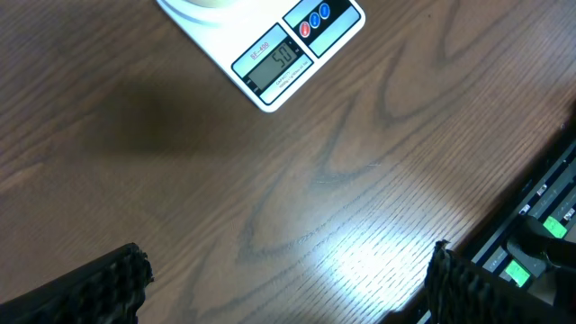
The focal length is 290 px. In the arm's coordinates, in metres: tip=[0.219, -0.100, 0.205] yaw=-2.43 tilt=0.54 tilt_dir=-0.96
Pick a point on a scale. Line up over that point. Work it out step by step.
Scale: pixel (271, 40)
Where the gripper would land: (277, 211)
Gap right in the picture: about -0.009 m
Gap up in the picture: about 0.174 m
Picture right, in the arm's axes = (cos(yaw), sin(yaw)) = (cos(-2.43), sin(-2.43)) = (-0.757, -0.653)
Picture up, in the arm's axes = (-sin(yaw), cos(yaw)) = (0.653, -0.757)
Move = gap right * picture right + gap up * picture up = -0.009 * (-0.757, -0.653) + 0.174 * (0.653, -0.757) = (0.120, -0.126) m
Goal = tip + move = (0.219, -0.100) + (0.120, -0.126) = (0.339, -0.226) m
Length of the move = sqrt(0.120^2 + (-0.126)^2) = 0.174 m
Already lined up (within 0.02 m)? 0.174 >= 0.02, so no
